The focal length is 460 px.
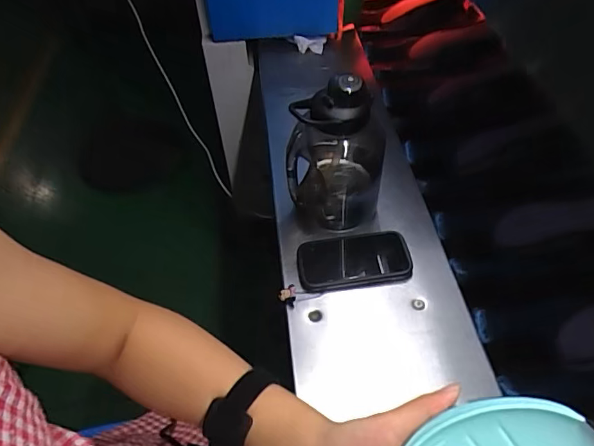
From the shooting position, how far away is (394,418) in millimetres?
294

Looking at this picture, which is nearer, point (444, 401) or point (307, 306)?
point (444, 401)

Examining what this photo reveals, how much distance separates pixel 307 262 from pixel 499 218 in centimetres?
33.1

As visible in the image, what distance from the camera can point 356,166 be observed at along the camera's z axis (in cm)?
70.9

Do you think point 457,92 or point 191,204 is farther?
point 191,204

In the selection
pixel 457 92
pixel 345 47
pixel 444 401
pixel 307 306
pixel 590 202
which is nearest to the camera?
pixel 444 401

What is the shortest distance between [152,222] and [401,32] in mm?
1167

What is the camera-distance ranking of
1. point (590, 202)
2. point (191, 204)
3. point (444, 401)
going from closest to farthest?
point (444, 401) < point (590, 202) < point (191, 204)

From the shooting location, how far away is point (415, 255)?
666mm

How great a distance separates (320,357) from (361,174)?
291 mm

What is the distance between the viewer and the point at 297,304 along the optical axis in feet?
2.031

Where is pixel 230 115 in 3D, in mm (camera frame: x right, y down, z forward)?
(-194, -312, 1345)

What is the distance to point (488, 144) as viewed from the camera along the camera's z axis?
848 mm

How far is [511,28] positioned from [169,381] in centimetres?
102.2

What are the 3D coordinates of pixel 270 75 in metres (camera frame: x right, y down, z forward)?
(-0.061, -0.341, 1.068)

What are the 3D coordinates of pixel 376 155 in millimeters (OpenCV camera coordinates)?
(120, -101, 691)

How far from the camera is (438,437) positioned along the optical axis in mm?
282

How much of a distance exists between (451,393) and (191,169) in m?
1.460

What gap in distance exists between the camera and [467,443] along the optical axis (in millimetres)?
277

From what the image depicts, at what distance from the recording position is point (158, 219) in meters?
1.829

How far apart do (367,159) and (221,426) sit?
0.467 metres

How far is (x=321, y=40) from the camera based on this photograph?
3.458 feet
